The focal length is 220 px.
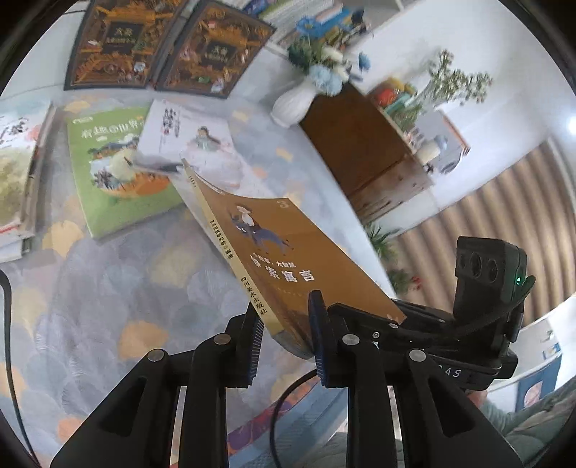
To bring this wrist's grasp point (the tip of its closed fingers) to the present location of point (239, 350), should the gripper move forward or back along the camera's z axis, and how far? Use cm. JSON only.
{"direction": "back", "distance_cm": 5.6}

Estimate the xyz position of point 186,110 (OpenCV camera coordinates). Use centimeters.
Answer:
(-19.8, -25.8, 35.5)

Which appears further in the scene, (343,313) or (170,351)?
(170,351)

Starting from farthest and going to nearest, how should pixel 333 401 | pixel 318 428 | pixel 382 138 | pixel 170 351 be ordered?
pixel 382 138
pixel 333 401
pixel 318 428
pixel 170 351

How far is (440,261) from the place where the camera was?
1.436 metres

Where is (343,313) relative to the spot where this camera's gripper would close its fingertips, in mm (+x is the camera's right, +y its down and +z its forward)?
(40, 16, 11)

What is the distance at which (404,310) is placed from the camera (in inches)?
6.88

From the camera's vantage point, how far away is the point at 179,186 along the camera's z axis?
0.277 meters

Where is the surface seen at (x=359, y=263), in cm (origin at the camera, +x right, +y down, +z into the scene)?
(17.3, 5.6, 49.4)

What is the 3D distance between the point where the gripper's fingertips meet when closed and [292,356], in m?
0.189

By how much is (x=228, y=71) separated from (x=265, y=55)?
0.120m

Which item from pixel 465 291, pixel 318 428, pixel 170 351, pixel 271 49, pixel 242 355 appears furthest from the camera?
pixel 271 49

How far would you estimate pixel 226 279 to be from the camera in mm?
266

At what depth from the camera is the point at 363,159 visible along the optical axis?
575 mm

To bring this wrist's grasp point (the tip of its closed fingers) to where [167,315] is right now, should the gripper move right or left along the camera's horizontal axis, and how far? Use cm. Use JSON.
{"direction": "left", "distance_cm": 12.4}

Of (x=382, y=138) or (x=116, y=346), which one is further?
(x=382, y=138)

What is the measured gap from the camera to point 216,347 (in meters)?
0.073

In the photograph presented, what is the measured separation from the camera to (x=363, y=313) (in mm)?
139

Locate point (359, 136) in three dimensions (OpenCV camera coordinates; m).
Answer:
(0.215, -0.298, 0.563)

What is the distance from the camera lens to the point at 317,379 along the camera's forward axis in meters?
0.280

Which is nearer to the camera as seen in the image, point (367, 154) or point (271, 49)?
point (271, 49)

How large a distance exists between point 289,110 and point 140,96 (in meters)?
0.393

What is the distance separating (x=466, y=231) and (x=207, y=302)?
1.801 m

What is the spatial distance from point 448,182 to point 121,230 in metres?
1.829

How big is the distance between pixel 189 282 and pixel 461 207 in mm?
1816

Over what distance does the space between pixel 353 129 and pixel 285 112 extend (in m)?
0.202

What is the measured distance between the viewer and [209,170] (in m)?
0.311
